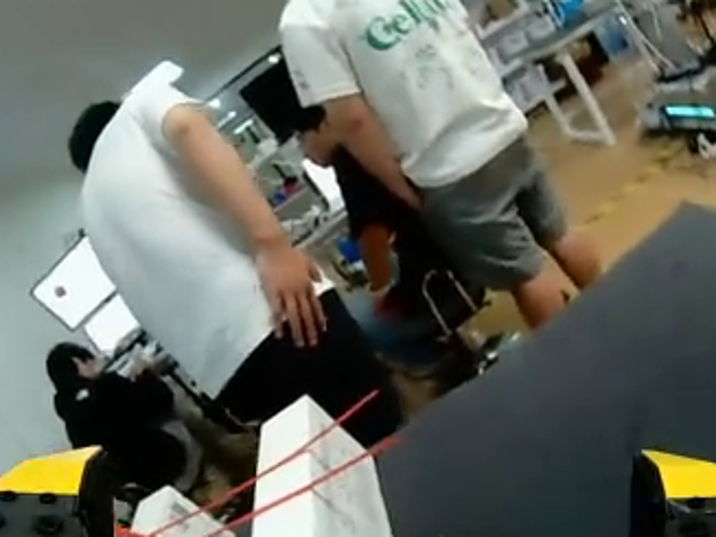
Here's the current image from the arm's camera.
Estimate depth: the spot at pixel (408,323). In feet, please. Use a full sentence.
The distance between the camera and the spot at pixel (408,323) comes out to 4.6 feet.
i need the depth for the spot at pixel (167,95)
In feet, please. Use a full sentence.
The camera is separated from the spot at pixel (167,95) by 2.8 feet.
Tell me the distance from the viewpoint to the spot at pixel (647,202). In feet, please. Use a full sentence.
The spot at pixel (647,202) lies at roughly 5.9 feet from the camera.
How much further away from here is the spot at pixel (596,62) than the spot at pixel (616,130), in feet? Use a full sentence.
Behind the spot at pixel (616,130), at a greater camera distance, sits the spot at pixel (596,62), by 4.0 feet.
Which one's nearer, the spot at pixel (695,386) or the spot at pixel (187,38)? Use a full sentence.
Depth-wise, of the spot at pixel (695,386) and the spot at pixel (187,38), the nearer is the spot at pixel (695,386).
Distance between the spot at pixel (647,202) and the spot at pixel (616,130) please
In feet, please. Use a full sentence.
Taking depth into account, the spot at pixel (647,202) and the spot at pixel (616,130) are 3.5 feet apart.
